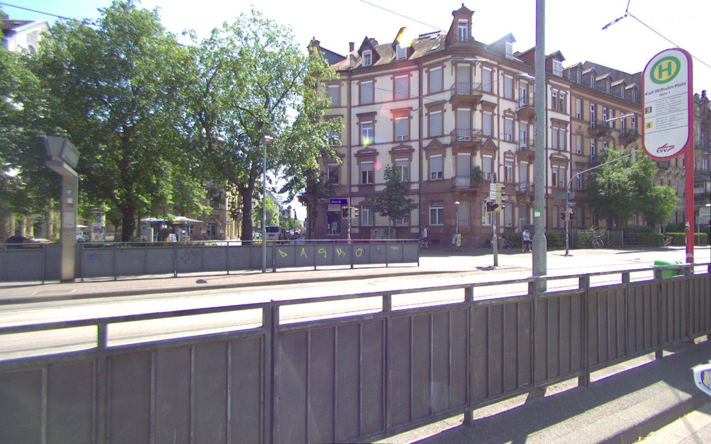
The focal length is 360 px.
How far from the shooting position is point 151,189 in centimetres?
1849

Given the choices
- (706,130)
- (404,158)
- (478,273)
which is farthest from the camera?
(706,130)

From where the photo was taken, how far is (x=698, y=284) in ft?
15.2

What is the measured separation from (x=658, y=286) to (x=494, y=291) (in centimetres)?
458

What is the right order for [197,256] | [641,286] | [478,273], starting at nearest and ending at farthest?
[641,286]
[197,256]
[478,273]

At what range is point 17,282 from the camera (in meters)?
8.64

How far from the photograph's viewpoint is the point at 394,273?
1162 cm

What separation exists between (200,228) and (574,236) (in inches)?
2185

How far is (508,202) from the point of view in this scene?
3290 cm

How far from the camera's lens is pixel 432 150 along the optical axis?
102 feet

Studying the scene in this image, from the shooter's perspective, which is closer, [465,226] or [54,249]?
[54,249]

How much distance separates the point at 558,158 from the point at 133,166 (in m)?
36.0

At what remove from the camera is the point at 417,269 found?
12238mm

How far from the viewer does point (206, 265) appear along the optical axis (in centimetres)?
1074

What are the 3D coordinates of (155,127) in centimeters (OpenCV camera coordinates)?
(-1010, -467, 1818)

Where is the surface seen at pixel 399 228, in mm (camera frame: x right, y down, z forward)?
(3718, 303, 32540)

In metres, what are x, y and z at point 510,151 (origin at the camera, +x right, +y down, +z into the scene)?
(13.65, -6.29, 32.74)

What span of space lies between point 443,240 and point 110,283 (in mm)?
25250

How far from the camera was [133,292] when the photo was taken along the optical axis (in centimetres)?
816

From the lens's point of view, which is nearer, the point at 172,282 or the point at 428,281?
the point at 172,282

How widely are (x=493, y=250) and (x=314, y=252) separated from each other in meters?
7.75

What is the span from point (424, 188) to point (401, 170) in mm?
3051

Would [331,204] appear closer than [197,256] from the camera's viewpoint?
No
